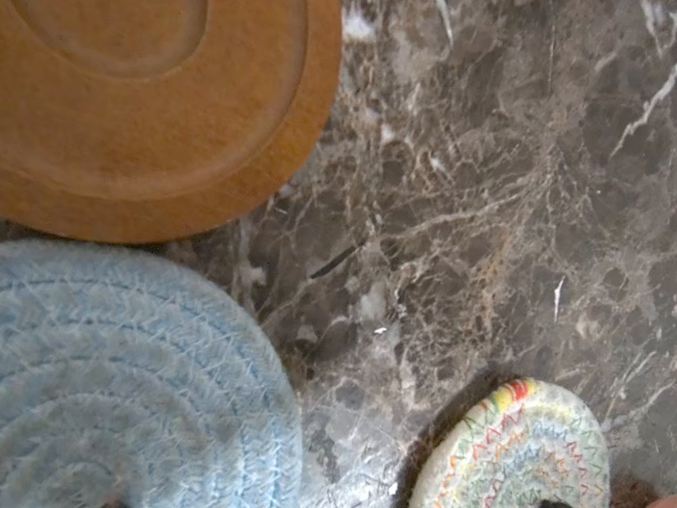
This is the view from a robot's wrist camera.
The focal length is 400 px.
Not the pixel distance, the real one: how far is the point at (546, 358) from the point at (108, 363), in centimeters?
~16.1 centimeters
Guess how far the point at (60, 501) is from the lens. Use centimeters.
~8.8 centimeters
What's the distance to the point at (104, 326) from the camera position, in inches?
~3.6 inches
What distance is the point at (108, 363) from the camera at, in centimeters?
~9.2 centimeters
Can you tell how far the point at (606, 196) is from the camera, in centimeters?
~18.7 centimeters
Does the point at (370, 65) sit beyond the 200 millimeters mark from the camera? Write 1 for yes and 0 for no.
0
